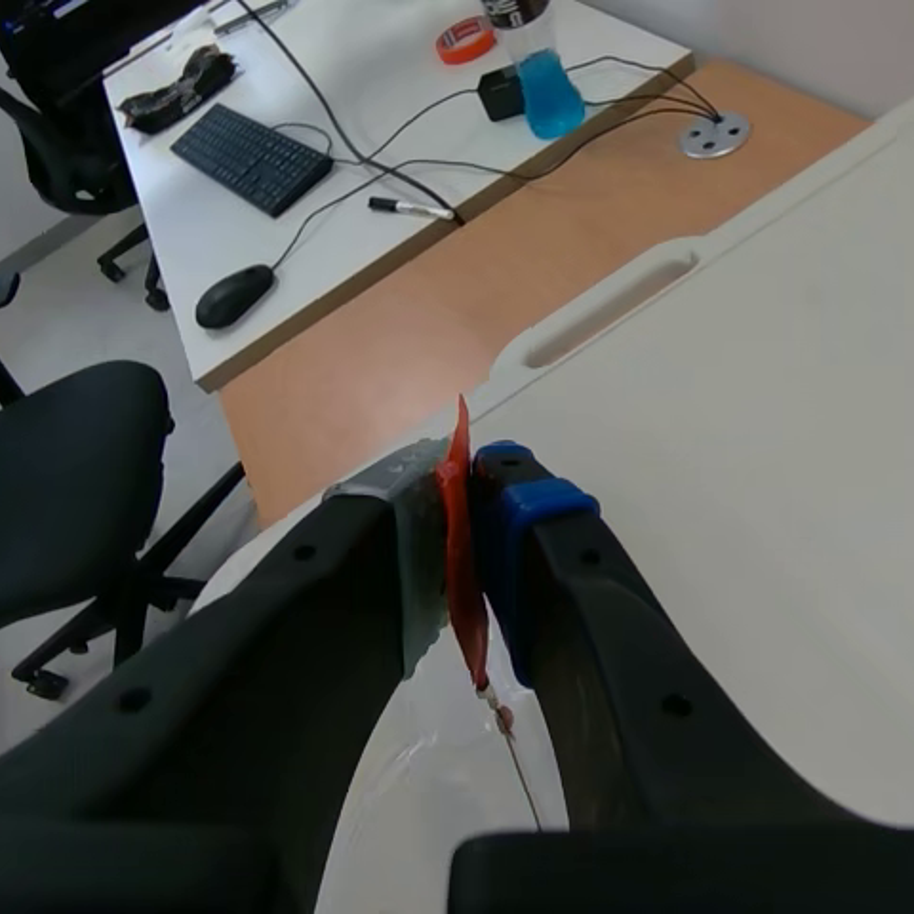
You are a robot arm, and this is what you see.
Horizontal move in the image needed to bring the blue liquid to the keyboard located at (254, 160): left.
Horizontally in the image, the blue liquid is, relative to the mouse, to the right.
The way the mouse must go, vertically in the frame, to land at the blue liquid is up.
